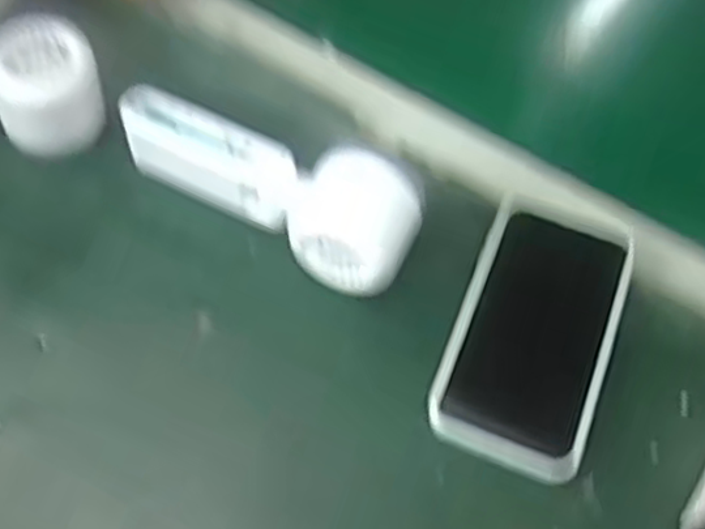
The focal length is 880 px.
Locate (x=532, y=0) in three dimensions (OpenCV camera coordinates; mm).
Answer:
(152, -225, 764)

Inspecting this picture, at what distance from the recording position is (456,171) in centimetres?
51.0

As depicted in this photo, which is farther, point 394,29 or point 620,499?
point 394,29

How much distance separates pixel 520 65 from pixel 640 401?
1.306 ft

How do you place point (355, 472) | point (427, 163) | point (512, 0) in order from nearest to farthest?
point (355, 472), point (427, 163), point (512, 0)

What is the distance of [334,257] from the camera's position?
452mm

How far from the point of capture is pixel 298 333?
458mm

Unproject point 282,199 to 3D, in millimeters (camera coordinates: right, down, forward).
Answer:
(-37, -34, 459)

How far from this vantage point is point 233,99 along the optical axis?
516mm

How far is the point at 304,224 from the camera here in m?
0.451

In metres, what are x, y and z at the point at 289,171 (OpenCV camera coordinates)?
(-0.033, -0.048, 0.456)

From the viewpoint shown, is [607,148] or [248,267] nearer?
[248,267]

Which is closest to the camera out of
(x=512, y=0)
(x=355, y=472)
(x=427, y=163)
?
(x=355, y=472)

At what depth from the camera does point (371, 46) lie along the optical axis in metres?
0.800

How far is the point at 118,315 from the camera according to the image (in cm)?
44.6

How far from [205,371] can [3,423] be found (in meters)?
0.101

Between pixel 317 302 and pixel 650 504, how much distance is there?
18.9 centimetres

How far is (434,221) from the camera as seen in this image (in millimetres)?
491

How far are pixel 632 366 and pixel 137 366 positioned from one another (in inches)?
10.15

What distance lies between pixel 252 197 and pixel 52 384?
0.141 m

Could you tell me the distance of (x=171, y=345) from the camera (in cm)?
44.6

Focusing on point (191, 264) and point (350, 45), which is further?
point (350, 45)

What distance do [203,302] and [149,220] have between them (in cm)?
5.7
